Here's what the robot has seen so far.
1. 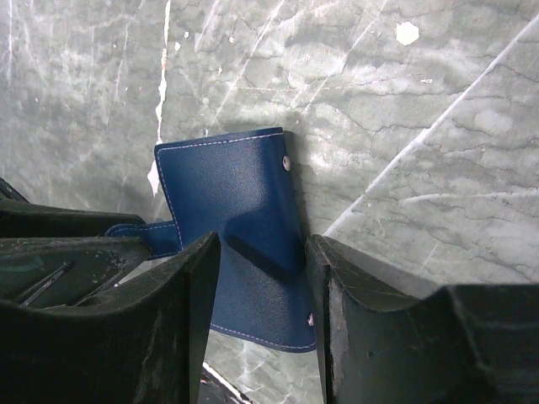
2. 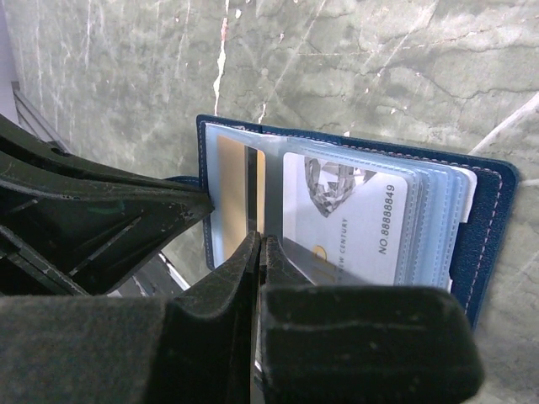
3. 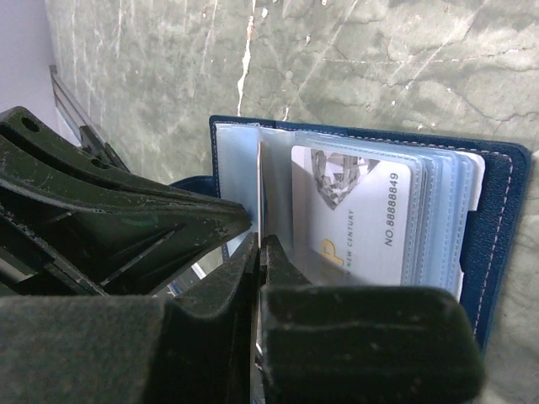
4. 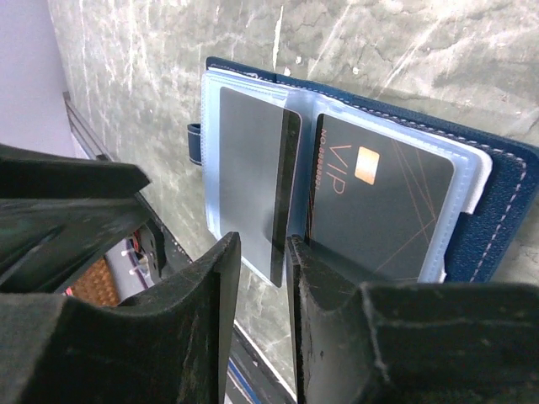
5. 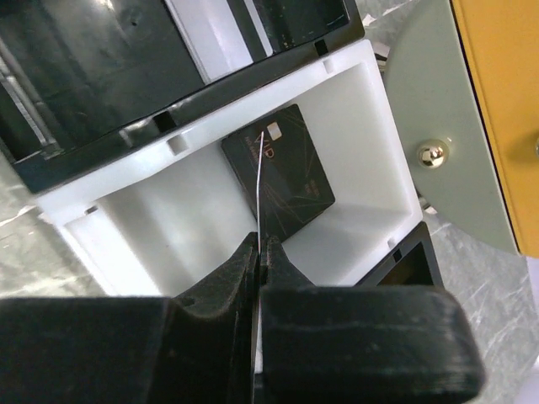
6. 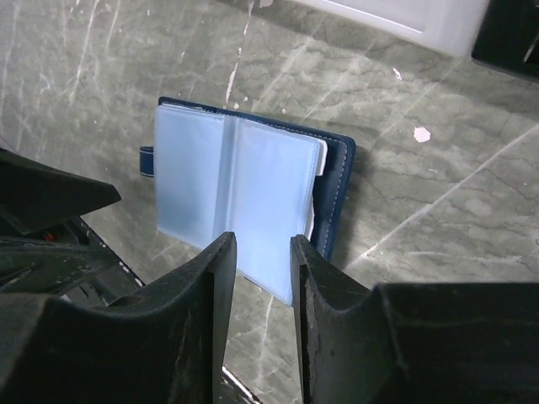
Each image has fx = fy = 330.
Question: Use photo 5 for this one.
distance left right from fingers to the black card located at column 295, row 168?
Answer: 1.7 centimetres right or so.

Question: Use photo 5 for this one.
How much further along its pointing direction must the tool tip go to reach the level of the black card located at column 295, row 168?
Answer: Roughly 9.2 centimetres.

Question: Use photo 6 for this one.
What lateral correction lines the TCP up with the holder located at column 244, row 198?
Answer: Something like 1.6 centimetres left.

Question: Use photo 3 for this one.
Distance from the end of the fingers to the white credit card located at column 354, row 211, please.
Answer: approx 4.4 centimetres

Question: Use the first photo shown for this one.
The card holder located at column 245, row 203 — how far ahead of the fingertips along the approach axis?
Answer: Roughly 0.8 centimetres ahead of the tips.

